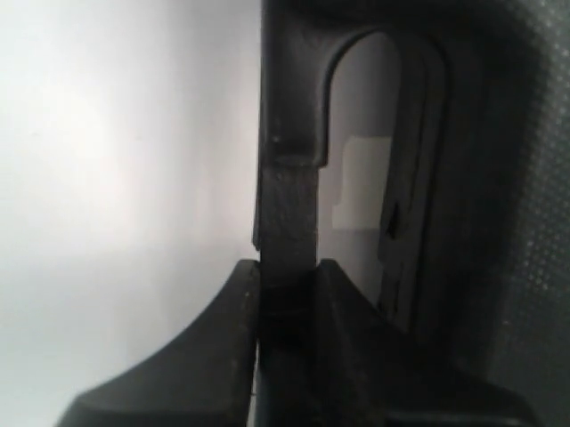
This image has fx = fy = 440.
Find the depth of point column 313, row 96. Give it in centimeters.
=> around 10.1 centimeters
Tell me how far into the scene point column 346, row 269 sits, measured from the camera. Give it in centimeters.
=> around 17.3 centimeters
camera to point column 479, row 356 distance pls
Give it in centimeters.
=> around 10.0 centimeters
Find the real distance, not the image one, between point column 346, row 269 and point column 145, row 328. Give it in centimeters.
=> around 8.4 centimeters
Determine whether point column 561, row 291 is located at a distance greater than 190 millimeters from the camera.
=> no
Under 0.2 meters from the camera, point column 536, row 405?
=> yes
